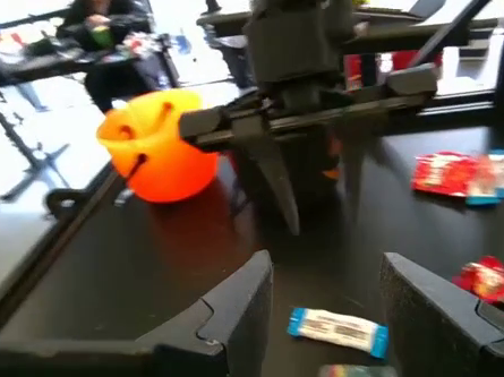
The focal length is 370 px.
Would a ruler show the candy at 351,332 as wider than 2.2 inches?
no
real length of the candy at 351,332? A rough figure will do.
~4 inches
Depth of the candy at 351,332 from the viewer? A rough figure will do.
~14 inches
